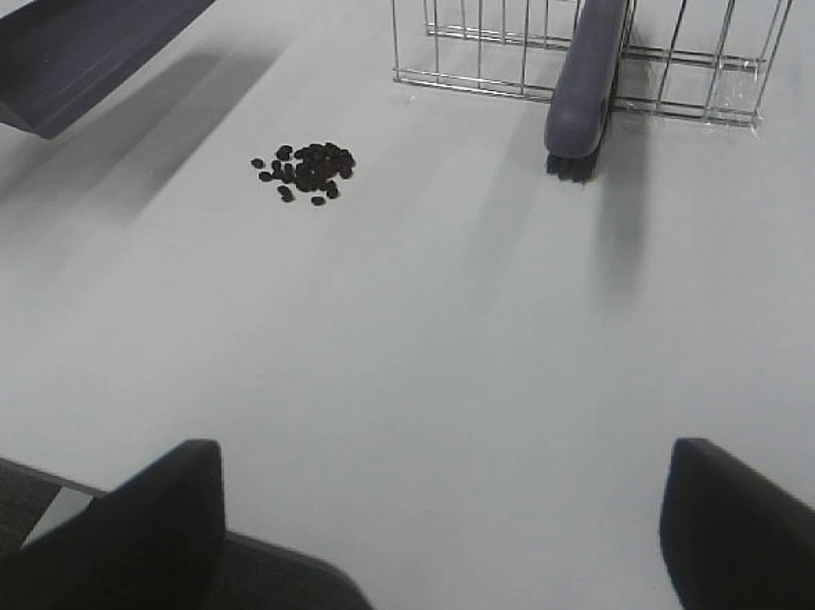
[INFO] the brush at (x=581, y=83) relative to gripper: Right: 0.076 metres, then up: 0.053 metres, then forward: 0.268 metres
